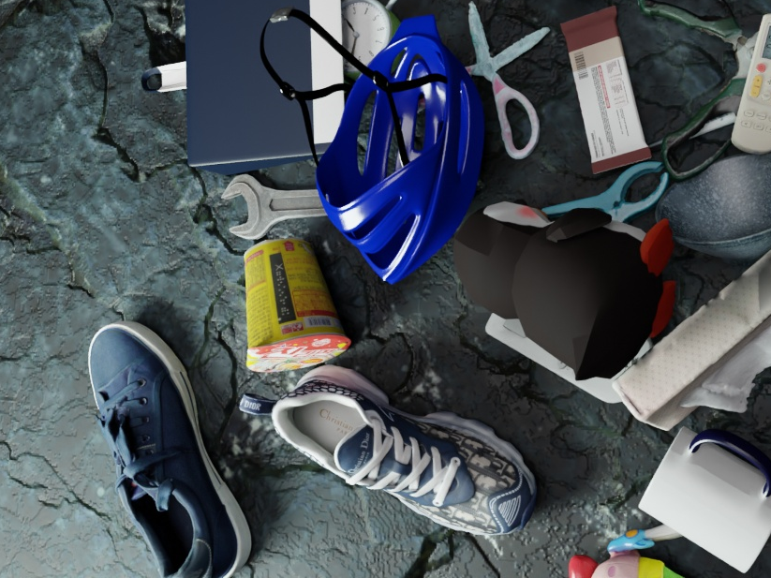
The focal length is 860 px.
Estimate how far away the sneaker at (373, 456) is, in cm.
77.4
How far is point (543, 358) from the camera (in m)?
0.783
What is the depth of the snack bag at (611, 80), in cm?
80.3
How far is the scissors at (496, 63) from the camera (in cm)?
84.7
